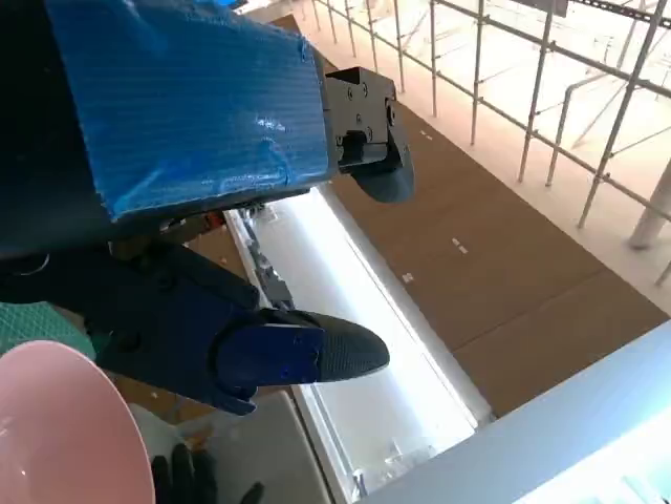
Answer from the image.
1. Work out how far the point at 549,177 is from the camera's viewpoint. Answer in a sentence.
The point at 549,177 lies at roughly 9.1 ft from the camera.
2. What's the camera depth reading for the point at 644,18? Answer in a sentence.
Relative to the camera, the point at 644,18 sits at a depth of 6.9 ft.
3. What's the z-distance of the point at 456,227 from the camera? Answer in a sentence.
In this image, the depth of the point at 456,227 is roughly 7.8 ft.
4. How far back from the lens is the point at 371,314? Answer in a sentence.
Along the camera's viewing axis, the point at 371,314 is 7.4 ft out.
5. How long would a straight line from the point at 560,141 to the point at 456,227 be? Answer in a sentence.
In the real scene, the point at 560,141 and the point at 456,227 are separated by 3.6 ft, point to point.
